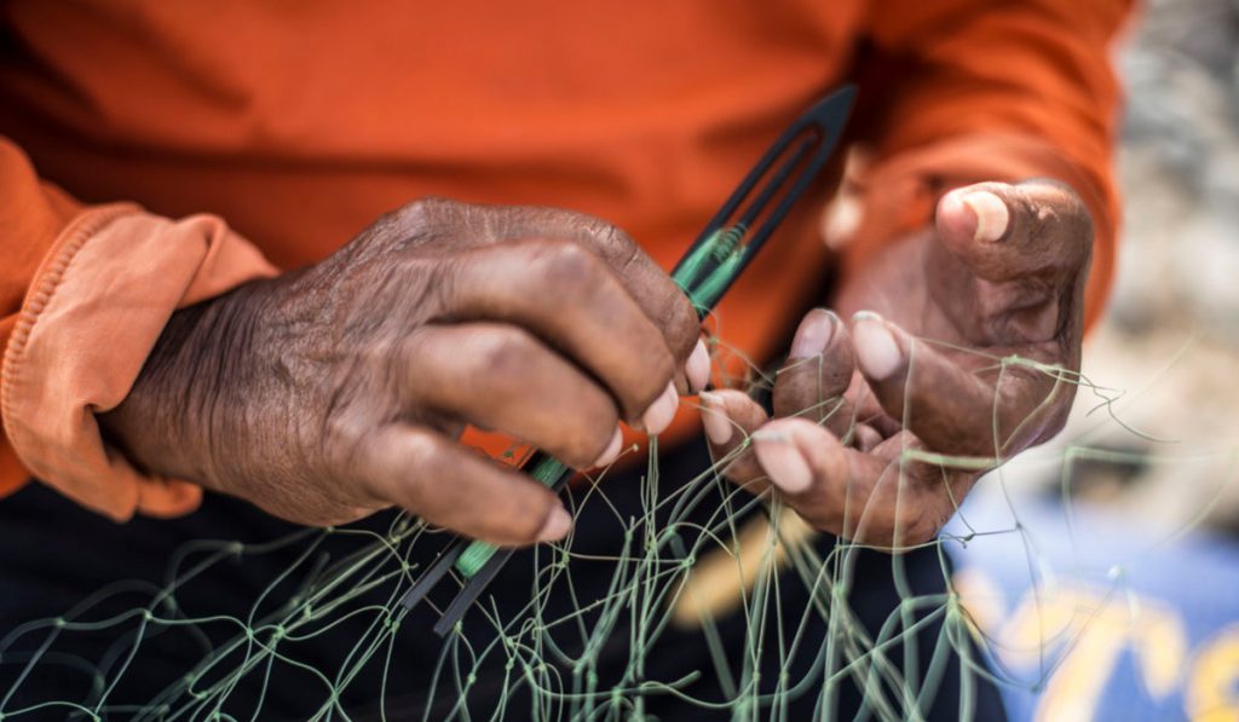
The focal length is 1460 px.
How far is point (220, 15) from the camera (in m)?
0.40
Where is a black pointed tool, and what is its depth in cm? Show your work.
Location: (698, 287)
Endpoints: (437, 631), (854, 90)
Span in the image = sqrt((854 - 437)^2 + (631 - 90)^2) = 683 px
Real span: about 17.0 cm
Depth = focal length * real span / span in the image = 1460 * 17.0 / 683 = 36.3 cm
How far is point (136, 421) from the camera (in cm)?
35.5
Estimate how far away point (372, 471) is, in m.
0.29
